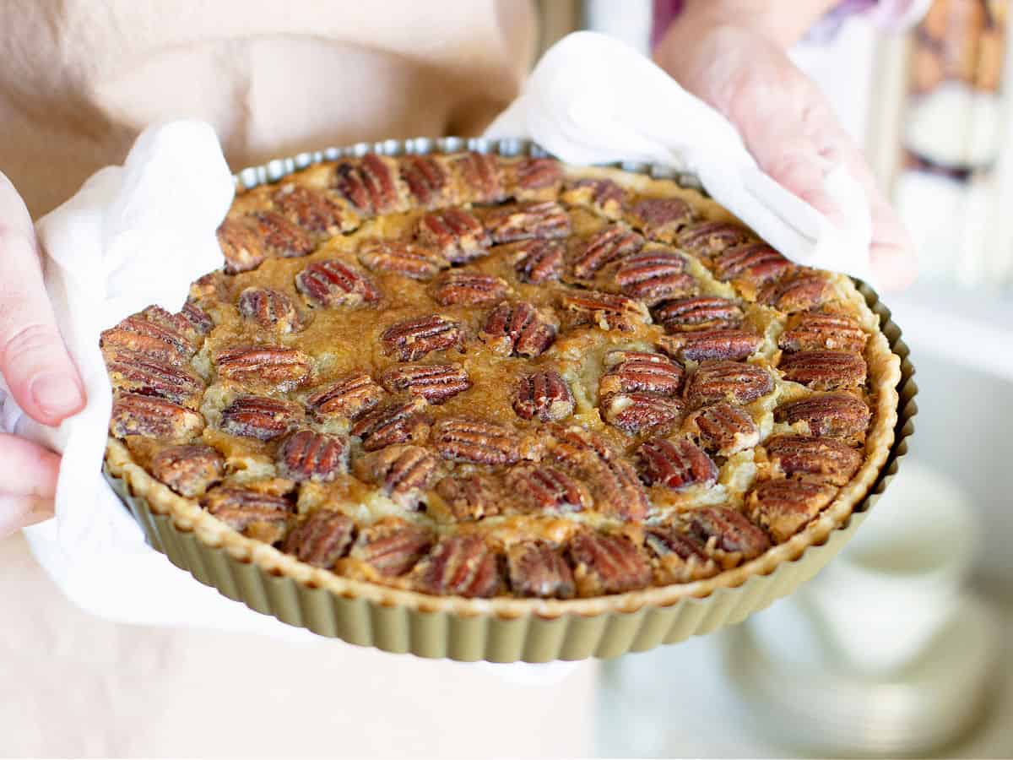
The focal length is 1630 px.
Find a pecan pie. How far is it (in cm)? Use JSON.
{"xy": [502, 384], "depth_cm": 49.9}
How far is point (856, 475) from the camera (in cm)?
47.6
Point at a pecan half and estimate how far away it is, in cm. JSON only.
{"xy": [710, 344], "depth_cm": 51.4}
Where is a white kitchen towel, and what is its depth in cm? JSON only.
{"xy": [683, 138], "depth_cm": 57.6}
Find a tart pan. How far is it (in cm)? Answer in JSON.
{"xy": [475, 618], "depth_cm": 43.1}
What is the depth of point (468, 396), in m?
0.49
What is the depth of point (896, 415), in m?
0.49
